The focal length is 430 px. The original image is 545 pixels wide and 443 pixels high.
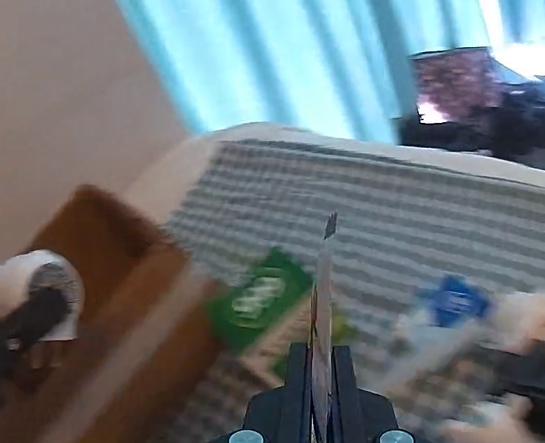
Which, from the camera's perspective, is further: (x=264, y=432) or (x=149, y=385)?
(x=149, y=385)

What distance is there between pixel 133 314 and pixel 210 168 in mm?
345

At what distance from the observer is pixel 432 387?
0.978 feet

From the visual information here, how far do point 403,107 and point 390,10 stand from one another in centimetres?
31.8

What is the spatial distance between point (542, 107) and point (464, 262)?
1090 mm

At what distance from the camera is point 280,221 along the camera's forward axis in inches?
20.03

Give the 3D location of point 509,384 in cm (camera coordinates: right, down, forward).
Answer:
(15.6, 10.8, 23.8)

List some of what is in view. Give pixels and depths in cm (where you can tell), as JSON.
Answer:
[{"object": "green box", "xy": [258, 301], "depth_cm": 33.5}, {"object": "checked table", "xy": [525, 224], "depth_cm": 36.2}, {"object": "thin white sachet", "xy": [323, 294]}, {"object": "blue-labelled white tube", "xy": [446, 307], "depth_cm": 31.8}]

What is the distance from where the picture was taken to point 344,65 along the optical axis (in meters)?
1.001

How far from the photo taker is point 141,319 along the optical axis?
13.02 inches

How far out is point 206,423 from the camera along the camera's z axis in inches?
14.01

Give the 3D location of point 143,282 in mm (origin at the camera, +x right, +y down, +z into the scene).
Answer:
(-103, 48, 327)

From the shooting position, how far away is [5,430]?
0.271 m

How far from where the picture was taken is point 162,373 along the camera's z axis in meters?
0.354

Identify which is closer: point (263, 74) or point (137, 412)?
point (137, 412)

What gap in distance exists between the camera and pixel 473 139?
3.983 feet

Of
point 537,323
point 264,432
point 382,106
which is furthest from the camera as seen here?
point 382,106

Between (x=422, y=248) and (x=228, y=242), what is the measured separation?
0.235 m
